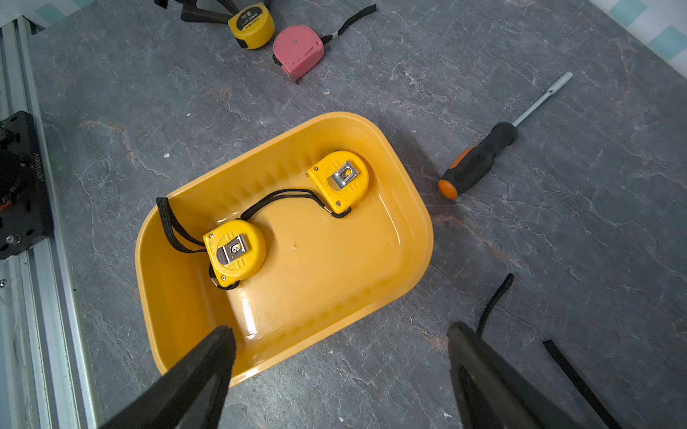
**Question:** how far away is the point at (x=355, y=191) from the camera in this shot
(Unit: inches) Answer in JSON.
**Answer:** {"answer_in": 9.8}

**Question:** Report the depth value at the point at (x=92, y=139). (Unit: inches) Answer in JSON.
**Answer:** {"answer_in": 13.1}

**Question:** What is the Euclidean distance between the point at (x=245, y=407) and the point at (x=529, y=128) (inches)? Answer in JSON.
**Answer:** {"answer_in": 15.9}

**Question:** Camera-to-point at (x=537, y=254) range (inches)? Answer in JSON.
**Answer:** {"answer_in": 9.4}

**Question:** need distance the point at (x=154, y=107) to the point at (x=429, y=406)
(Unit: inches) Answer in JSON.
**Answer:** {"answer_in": 18.4}

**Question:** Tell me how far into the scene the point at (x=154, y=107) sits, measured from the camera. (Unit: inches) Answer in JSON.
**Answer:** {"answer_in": 13.2}

